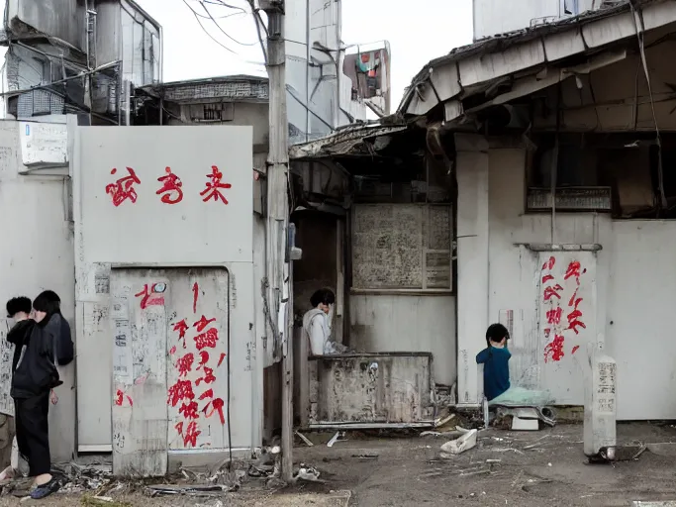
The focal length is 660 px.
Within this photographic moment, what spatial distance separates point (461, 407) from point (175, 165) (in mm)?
4992

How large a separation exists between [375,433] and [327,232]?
322 centimetres

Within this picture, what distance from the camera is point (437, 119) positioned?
8088mm

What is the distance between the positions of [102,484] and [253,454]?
4.88 ft

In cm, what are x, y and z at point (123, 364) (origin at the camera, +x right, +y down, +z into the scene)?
(-212, 110, 641)

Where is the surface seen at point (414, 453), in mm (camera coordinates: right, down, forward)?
(862, 2266, 7508)

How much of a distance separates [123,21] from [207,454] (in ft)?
28.3

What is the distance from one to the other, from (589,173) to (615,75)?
135 centimetres

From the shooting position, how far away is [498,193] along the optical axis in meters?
9.04

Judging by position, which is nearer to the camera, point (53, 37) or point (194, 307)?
point (194, 307)

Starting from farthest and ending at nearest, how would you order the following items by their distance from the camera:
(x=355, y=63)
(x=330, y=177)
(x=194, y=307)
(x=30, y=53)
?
(x=355, y=63) > (x=30, y=53) > (x=330, y=177) > (x=194, y=307)

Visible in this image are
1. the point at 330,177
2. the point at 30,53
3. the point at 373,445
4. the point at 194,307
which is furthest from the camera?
the point at 30,53

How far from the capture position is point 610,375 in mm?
6798

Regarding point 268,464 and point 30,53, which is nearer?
point 268,464

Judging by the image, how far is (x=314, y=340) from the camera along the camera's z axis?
840cm

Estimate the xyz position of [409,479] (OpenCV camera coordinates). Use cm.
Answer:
(70, 224, 655)

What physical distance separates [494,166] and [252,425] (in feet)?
15.7

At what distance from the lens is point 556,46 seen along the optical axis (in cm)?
732

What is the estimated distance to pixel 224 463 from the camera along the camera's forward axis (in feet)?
21.5

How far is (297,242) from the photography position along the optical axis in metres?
10.1

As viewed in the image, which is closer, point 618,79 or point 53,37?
point 618,79

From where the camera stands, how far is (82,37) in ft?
40.0

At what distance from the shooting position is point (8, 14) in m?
10.7
